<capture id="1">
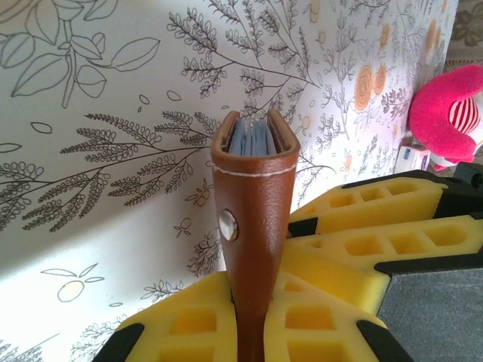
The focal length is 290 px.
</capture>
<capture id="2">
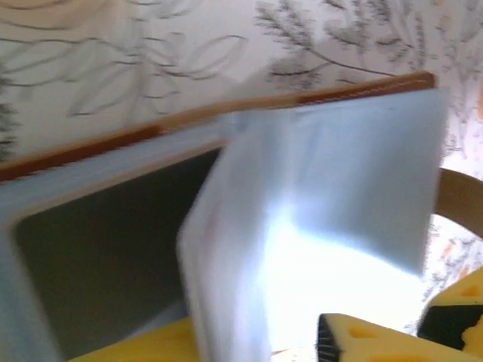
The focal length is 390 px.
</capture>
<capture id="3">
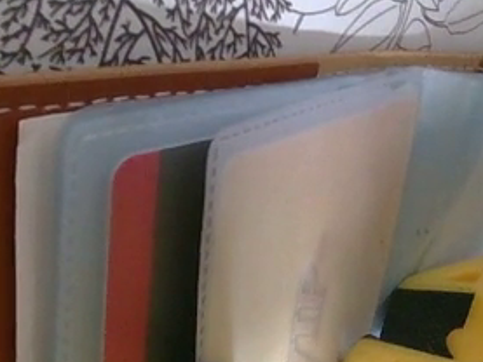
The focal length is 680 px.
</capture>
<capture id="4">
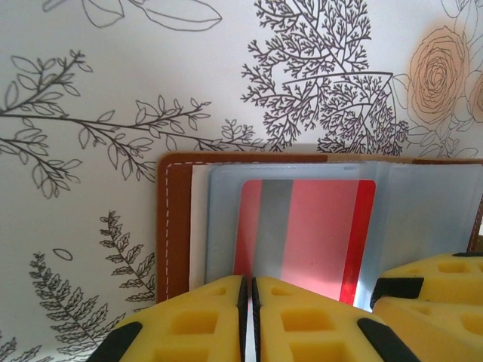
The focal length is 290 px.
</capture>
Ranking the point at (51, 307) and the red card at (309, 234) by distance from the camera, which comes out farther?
The red card at (309, 234) is further away.
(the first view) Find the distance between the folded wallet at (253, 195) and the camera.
The folded wallet at (253, 195) sits about 5.7 cm away.
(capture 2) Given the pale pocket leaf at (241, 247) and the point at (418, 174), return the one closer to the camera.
The pale pocket leaf at (241, 247), it seems.
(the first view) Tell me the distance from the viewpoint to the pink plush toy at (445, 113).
Roughly 35.6 cm from the viewpoint.
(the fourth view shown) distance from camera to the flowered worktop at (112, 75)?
It's about 7.2 cm away.
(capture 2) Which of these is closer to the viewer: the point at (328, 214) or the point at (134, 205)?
The point at (134, 205) is nearer.
